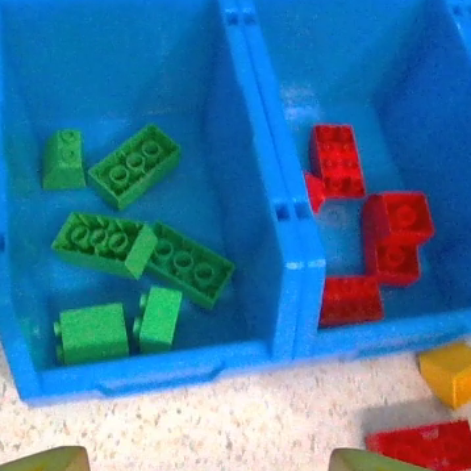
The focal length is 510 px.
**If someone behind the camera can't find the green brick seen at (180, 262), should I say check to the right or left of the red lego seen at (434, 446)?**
left

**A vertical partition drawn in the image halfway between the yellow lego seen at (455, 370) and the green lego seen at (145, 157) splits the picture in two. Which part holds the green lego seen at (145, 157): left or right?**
left

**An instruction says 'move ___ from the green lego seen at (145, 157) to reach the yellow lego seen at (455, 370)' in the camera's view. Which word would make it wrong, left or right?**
left

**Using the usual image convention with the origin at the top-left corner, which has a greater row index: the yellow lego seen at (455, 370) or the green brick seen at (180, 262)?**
the yellow lego

